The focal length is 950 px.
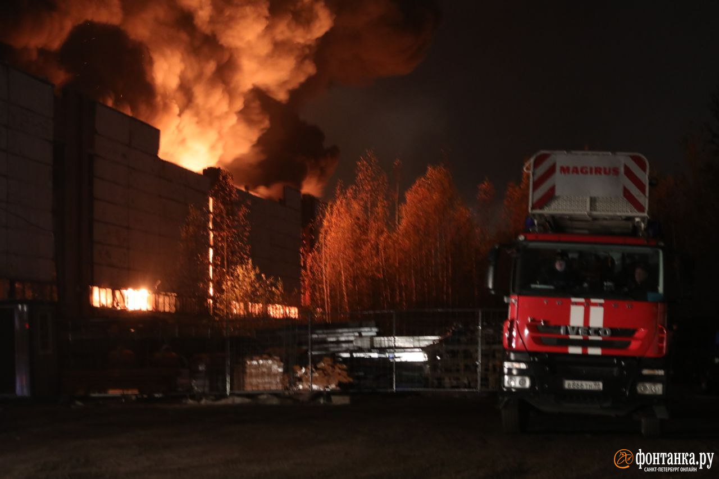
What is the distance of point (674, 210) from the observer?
157ft

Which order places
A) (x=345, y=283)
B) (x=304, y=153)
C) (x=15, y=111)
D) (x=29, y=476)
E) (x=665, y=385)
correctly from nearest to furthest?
(x=29, y=476)
(x=665, y=385)
(x=15, y=111)
(x=345, y=283)
(x=304, y=153)

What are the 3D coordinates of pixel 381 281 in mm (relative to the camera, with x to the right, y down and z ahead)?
(1030, 2006, 45344)

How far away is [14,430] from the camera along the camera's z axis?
43.3 ft

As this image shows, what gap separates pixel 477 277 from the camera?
4666 cm

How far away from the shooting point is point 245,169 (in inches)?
2606

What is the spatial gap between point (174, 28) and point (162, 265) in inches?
1168

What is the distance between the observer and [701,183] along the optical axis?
148 feet

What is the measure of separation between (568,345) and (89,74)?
54351mm

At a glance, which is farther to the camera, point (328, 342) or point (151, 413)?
point (328, 342)

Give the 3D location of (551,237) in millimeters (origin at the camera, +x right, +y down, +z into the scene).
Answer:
(2404, -28, 11898)

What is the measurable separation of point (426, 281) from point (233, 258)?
11.3 m

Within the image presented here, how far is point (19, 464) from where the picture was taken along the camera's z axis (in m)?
9.68

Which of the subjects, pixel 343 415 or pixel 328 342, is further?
pixel 328 342

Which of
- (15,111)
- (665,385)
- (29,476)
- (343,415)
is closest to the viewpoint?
(29,476)

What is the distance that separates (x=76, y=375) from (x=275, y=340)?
163 inches

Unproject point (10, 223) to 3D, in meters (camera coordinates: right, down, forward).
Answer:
(-12.65, -0.57, 34.50)

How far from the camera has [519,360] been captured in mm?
11688

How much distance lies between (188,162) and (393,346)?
1669 inches

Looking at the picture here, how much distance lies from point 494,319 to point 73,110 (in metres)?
25.4

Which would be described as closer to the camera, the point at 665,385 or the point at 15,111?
the point at 665,385

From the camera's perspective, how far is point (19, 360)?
18562mm

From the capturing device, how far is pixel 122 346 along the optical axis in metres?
21.1
